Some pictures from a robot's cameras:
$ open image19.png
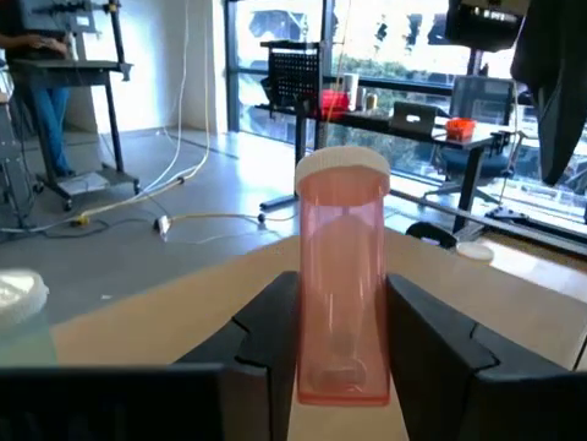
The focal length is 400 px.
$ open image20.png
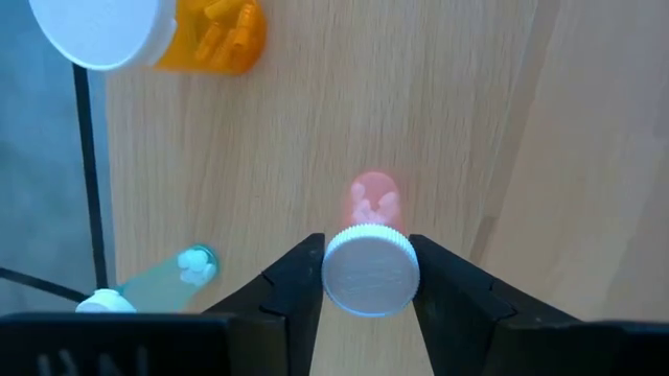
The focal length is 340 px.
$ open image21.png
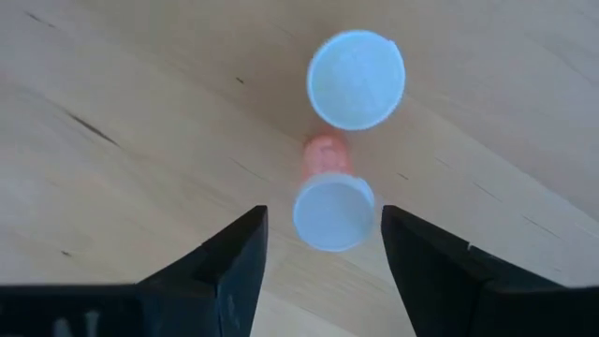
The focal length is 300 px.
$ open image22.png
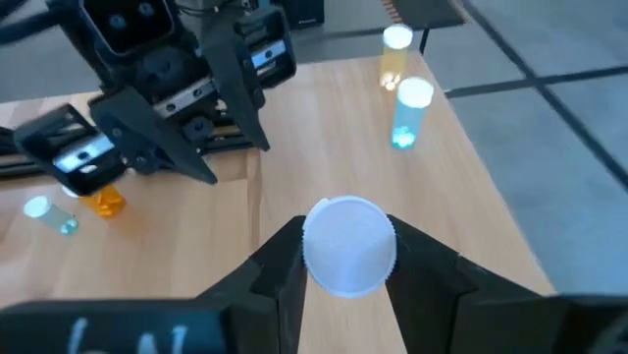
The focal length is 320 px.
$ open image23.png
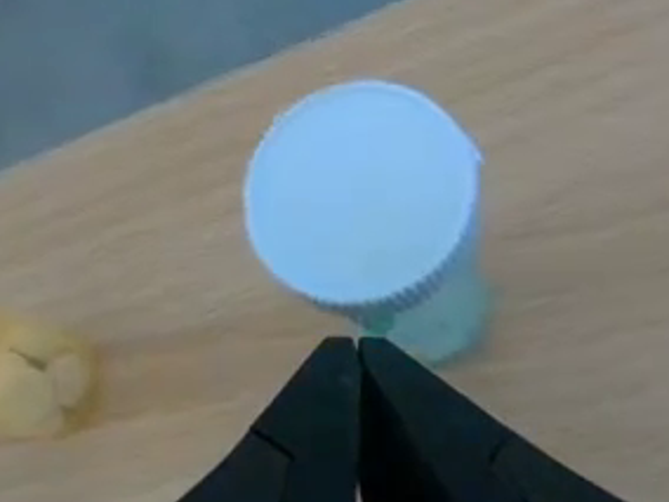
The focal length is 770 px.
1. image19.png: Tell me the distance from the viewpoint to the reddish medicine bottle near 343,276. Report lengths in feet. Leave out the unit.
0.3
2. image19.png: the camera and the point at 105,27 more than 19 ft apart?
no
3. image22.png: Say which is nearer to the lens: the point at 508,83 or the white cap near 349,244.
white cap near 349,244
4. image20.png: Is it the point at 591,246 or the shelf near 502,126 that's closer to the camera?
shelf near 502,126
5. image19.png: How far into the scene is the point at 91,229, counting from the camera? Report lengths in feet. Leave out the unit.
8.7
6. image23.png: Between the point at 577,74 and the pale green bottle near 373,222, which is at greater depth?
point at 577,74
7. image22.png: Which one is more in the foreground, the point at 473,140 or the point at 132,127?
point at 132,127
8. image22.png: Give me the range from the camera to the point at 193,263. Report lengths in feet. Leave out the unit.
1.3
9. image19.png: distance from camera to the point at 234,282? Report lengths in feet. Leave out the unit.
0.8
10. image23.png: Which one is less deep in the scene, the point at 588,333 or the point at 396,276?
point at 396,276
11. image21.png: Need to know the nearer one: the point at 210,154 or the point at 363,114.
point at 363,114
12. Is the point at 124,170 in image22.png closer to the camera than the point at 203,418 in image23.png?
no
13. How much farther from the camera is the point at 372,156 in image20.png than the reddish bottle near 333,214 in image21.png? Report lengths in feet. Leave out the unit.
0.2
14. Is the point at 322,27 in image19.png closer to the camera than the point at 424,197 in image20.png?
no
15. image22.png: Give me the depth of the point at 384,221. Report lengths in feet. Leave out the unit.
0.3
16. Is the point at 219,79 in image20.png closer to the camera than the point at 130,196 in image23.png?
no
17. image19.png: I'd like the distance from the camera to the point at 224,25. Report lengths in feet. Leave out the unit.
15.6
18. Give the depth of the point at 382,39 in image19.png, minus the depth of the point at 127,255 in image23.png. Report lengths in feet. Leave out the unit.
11.9
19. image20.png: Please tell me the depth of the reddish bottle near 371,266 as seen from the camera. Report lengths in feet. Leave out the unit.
0.3
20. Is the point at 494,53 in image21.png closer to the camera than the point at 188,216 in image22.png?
yes
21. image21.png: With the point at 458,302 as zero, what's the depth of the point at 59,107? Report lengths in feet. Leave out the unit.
0.3
